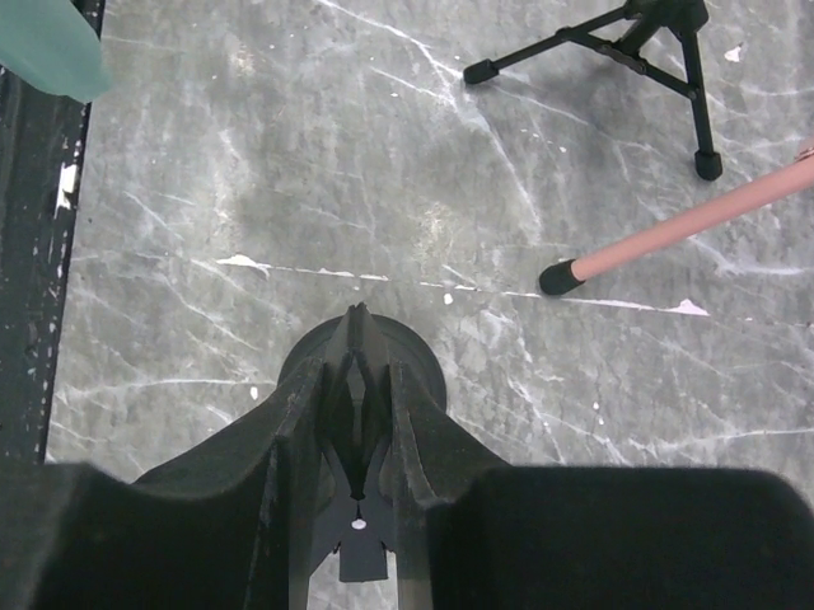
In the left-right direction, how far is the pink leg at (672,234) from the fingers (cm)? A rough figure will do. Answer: It's 16 centimetres to the right.
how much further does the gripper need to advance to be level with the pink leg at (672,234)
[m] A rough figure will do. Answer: Roughly 0.13 metres ahead of the tips.
